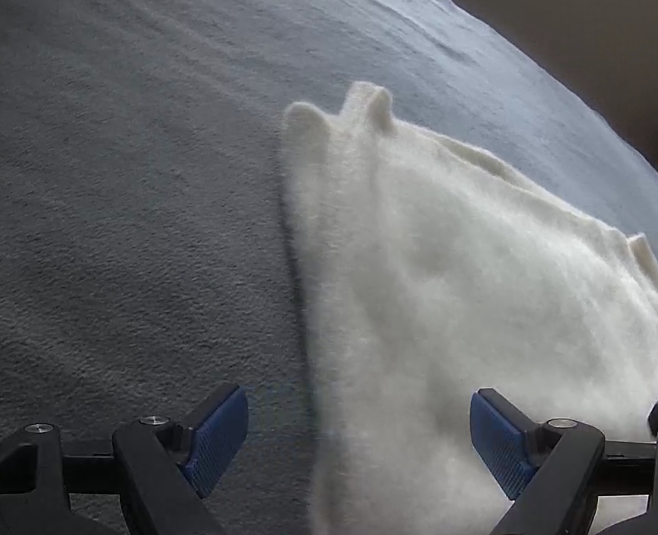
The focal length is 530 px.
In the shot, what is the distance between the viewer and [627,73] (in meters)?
1.444

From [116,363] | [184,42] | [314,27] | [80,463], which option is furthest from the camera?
[314,27]

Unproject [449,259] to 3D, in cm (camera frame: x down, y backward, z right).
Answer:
(-0.4, -25.8, 6.0)

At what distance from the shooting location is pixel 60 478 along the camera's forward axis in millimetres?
73

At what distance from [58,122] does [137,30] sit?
9.9 centimetres

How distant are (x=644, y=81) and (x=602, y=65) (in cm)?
17.6

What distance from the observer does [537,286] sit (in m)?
0.287

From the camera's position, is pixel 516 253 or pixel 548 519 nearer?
pixel 548 519

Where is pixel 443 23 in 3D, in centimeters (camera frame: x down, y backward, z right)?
(-31.8, -62.6, 14.6)

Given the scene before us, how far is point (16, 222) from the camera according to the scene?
0.169 metres

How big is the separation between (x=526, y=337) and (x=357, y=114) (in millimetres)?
153

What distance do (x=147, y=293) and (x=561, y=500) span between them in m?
0.158

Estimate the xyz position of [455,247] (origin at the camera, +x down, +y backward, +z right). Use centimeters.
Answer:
(-1.0, -26.6, 6.5)

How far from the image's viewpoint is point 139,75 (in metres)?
0.251

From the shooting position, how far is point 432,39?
0.550m

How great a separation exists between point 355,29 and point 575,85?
1356 mm

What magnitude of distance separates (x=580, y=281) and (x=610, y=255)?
4.52 inches

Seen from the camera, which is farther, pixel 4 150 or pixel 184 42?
pixel 184 42

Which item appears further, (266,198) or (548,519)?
(266,198)

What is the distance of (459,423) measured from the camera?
198 millimetres

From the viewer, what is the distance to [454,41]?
602 mm

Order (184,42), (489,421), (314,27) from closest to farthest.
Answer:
(489,421) < (184,42) < (314,27)

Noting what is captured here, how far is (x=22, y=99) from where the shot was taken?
19.9 cm
